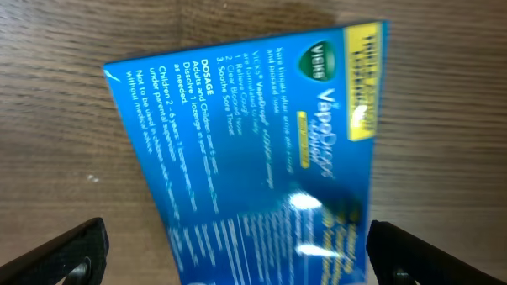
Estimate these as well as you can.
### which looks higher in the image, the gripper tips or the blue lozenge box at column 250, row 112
the blue lozenge box at column 250, row 112

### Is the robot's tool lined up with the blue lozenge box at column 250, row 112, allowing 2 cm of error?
no

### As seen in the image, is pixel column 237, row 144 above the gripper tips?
yes

